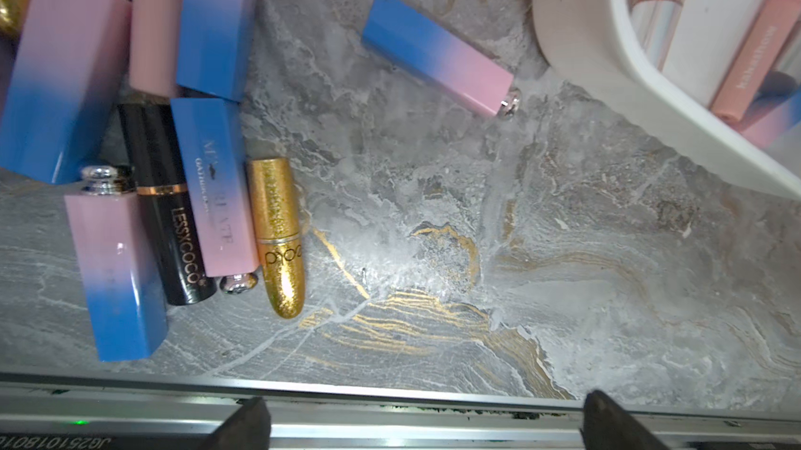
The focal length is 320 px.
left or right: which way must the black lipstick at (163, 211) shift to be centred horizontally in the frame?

Right.

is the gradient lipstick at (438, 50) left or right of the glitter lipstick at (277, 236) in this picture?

Right.

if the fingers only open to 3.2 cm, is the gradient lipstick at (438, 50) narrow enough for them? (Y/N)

Y.

